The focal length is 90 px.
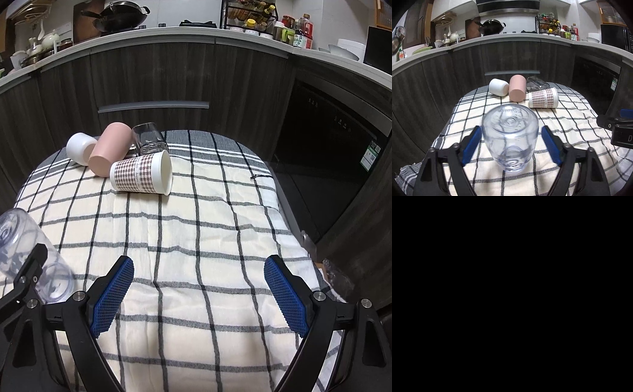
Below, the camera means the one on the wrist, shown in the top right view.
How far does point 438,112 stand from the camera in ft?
2.179

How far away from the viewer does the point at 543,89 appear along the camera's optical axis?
12.11 inches

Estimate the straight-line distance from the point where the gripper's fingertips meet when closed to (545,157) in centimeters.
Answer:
11.5

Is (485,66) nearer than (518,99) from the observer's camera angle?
No

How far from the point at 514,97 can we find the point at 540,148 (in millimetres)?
202

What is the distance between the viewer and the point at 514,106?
4.67 inches

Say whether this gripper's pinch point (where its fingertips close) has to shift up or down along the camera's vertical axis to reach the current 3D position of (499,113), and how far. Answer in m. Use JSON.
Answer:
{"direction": "up", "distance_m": 0.022}

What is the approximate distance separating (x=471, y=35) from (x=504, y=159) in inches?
64.74

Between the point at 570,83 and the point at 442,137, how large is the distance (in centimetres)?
121.1

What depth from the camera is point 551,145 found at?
0.257 feet

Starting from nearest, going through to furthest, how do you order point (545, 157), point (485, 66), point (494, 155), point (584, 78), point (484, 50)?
point (494, 155)
point (545, 157)
point (584, 78)
point (484, 50)
point (485, 66)

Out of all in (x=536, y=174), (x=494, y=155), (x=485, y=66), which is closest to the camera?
(x=494, y=155)

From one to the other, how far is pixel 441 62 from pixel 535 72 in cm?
97.9

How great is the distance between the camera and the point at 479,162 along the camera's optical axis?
0.520 feet

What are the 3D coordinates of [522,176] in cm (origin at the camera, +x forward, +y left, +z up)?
(13.3, -2.0, -14.0)

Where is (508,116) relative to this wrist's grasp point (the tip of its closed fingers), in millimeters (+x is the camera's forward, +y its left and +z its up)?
(-24, 3, 19)

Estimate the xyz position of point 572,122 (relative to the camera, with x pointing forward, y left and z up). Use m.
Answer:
(0.241, -0.189, -0.061)

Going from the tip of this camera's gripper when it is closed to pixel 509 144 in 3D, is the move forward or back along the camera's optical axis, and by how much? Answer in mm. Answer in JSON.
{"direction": "back", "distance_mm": 47}

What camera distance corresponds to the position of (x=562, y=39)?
0.663 meters

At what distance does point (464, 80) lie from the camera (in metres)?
0.965

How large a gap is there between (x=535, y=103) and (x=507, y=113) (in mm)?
192

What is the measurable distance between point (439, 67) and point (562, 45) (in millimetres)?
1243

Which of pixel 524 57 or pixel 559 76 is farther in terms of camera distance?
pixel 559 76

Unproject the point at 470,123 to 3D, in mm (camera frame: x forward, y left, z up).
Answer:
(260, 127, -64)

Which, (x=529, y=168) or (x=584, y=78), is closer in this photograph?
(x=529, y=168)

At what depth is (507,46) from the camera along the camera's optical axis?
775 mm

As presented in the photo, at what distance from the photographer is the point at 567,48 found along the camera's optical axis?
72.8 cm
